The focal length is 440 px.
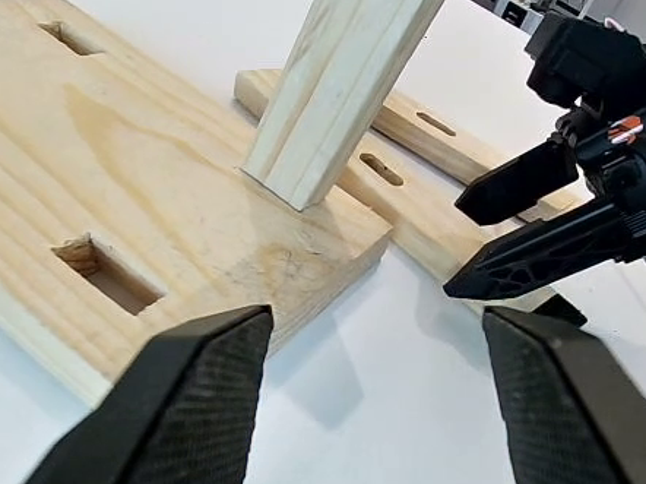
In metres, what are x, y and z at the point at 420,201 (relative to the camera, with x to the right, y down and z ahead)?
(0.056, -0.023, 0.251)

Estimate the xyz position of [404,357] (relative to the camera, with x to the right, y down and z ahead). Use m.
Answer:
(0.035, 0.051, 0.187)

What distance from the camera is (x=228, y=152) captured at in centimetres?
21.8

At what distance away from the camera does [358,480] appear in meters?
0.145

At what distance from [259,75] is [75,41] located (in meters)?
0.098

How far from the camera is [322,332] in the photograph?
7.34 inches

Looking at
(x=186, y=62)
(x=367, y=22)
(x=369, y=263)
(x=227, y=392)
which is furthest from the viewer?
(x=186, y=62)

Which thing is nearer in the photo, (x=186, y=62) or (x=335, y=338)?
(x=335, y=338)

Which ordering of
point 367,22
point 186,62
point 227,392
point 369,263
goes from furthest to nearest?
point 186,62, point 369,263, point 367,22, point 227,392

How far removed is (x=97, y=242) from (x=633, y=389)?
16.1 cm

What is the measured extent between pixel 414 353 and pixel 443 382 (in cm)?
1.8

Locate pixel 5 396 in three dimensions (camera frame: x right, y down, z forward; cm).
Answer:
(-9.6, 4.8, 14.2)

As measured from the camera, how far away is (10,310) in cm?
14.3

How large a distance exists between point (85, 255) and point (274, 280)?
6.3 cm

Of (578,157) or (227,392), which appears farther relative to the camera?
(578,157)

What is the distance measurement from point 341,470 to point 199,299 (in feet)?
0.250

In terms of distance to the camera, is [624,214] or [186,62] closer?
[624,214]

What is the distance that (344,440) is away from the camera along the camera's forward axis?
0.505ft

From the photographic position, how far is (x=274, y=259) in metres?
0.175

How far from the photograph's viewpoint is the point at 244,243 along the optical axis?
0.581ft

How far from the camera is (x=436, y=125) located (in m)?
0.326

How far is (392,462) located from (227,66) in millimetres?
286

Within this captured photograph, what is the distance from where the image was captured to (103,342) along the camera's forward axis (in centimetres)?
13.5
